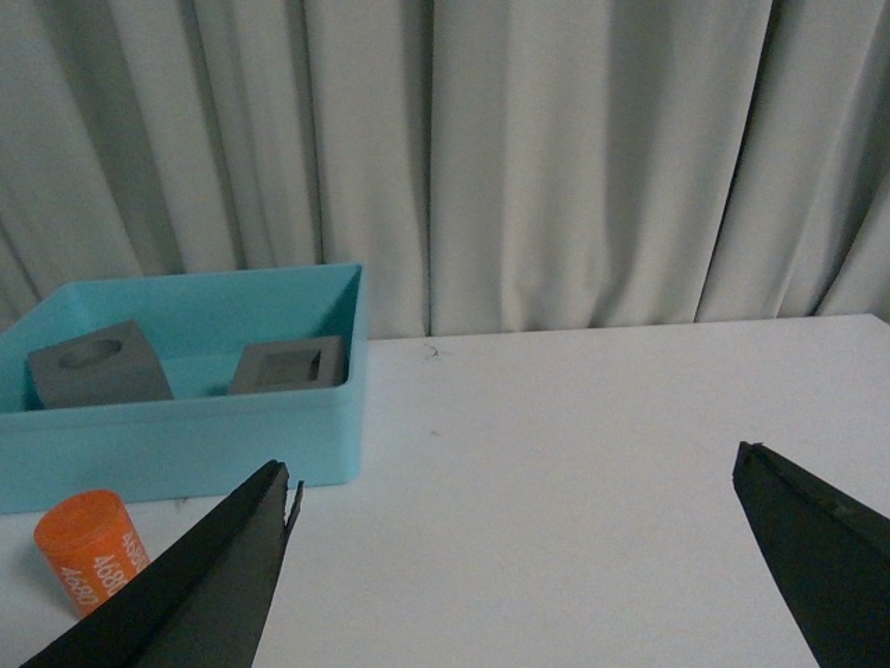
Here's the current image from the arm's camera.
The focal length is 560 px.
Input: If I poke the blue box at (73,458) on its right side, will it slide toward the centre of the photo?
Output: no
Input: If you had to point to where the blue box at (73,458) isn't, would you point left or right of centre?
Output: right
